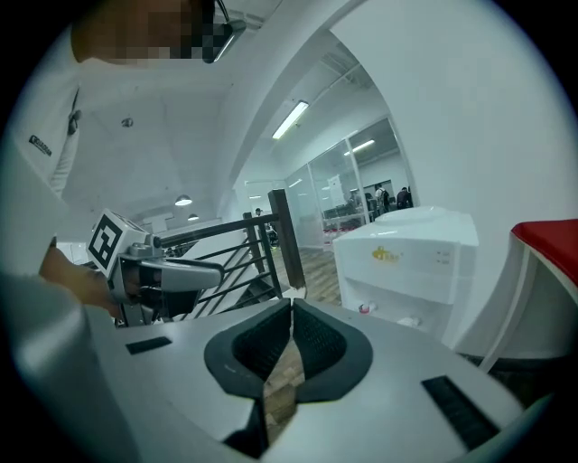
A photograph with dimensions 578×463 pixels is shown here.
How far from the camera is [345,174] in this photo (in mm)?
2642

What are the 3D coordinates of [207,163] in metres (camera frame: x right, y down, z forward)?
(-2.614, -2.146, 3.566)

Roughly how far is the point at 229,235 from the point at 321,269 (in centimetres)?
175.8

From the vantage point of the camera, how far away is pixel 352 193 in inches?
104.25

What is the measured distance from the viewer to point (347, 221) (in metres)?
2.917

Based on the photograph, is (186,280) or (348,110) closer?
(186,280)

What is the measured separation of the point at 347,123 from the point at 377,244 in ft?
10.105

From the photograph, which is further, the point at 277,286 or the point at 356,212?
the point at 356,212

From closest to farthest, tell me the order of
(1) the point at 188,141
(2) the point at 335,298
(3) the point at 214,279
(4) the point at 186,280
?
1. (4) the point at 186,280
2. (3) the point at 214,279
3. (2) the point at 335,298
4. (1) the point at 188,141

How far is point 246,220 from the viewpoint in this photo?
121.5 centimetres

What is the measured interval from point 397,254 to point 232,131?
256.8 cm

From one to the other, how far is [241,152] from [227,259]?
6.117 ft

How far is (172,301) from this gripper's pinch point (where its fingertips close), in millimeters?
182

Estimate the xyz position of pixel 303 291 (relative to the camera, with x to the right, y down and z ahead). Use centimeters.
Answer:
(14.0, 68.2, 149.9)

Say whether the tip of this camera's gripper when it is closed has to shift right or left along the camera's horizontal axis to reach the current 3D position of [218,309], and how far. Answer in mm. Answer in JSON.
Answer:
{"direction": "left", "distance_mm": 1077}

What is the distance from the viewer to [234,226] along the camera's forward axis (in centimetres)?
115.6

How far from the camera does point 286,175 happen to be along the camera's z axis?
13.322 ft

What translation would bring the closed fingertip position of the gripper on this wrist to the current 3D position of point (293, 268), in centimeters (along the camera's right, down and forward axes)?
(2.2, 35.0, 140.8)

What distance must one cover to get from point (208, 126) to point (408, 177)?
13.403 feet

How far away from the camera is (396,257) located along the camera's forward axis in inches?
7.55

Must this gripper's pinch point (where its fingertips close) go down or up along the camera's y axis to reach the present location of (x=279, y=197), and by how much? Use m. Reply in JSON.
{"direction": "up", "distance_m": 0.425}

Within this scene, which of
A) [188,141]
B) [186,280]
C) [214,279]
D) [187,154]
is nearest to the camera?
[186,280]

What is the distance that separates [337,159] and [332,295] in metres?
2.654

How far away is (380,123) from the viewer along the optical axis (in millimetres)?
1829

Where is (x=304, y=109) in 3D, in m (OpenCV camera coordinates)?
(0.235, -2.212, 1.967)

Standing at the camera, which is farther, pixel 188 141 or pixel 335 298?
pixel 188 141

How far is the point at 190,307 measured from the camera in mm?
166
